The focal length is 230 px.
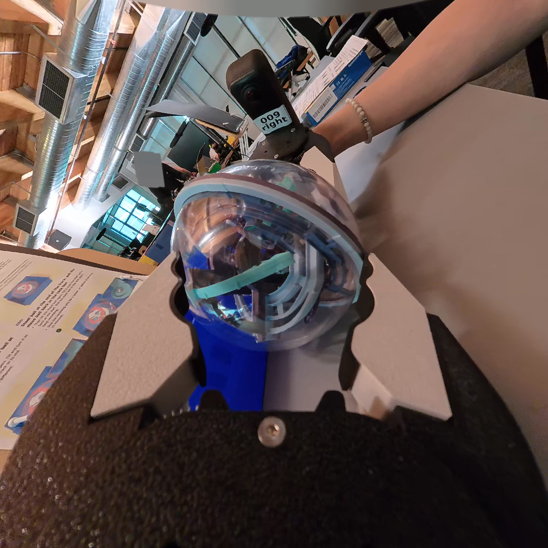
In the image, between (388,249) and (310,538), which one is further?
(388,249)

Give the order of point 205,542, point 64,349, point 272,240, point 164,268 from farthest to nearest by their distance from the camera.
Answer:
1. point 64,349
2. point 272,240
3. point 164,268
4. point 205,542

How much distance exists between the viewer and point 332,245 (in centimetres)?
13.0

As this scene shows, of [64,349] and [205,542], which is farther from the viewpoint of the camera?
[64,349]

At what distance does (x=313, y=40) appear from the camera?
8.059 ft

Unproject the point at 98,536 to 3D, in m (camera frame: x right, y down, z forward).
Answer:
(-0.029, 0.043, 0.037)

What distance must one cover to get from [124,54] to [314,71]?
241.71 inches

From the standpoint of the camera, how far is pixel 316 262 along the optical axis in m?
0.134

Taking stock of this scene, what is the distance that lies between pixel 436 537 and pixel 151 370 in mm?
70

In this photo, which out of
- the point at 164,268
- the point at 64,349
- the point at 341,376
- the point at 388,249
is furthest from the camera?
the point at 64,349

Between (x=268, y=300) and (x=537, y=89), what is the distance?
0.985 m

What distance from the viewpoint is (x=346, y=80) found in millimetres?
617

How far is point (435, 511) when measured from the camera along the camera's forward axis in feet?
0.130

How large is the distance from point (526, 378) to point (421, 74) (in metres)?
0.329

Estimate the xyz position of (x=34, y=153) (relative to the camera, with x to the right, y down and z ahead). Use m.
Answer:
(-4.362, -2.187, 4.190)

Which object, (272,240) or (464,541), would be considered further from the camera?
(272,240)

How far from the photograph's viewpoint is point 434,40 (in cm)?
25.9

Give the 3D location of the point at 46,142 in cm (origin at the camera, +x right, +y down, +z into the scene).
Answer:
(-341.4, -196.9, 345.2)

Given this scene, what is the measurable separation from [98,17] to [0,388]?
4.123 m

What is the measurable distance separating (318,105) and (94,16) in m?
3.717

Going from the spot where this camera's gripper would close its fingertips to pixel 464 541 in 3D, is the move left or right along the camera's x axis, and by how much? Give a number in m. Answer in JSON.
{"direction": "right", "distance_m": 0.031}

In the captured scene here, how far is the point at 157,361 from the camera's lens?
0.069 metres

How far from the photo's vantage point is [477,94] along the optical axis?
0.246m

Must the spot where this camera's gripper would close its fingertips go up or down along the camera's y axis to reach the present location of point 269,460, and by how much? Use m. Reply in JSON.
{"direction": "down", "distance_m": 0.052}

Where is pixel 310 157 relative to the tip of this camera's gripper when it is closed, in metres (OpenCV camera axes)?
(0.040, -0.111, 0.094)

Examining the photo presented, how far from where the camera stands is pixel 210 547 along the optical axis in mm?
36

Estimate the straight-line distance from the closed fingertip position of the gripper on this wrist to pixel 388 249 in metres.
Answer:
0.132
